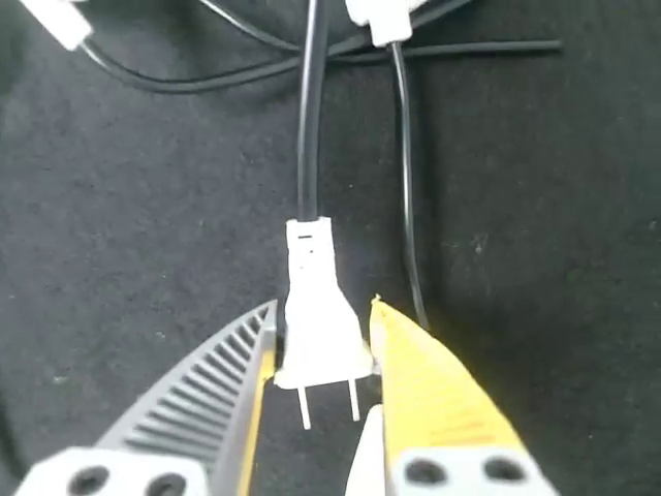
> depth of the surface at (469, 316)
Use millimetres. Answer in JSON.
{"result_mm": 154}
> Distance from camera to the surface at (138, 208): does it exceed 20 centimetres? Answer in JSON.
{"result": false}
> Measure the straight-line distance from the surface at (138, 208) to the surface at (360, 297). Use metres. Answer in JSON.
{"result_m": 0.075}
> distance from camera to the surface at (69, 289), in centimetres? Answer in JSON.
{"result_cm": 15.1}
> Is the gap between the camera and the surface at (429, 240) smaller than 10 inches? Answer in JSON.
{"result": true}
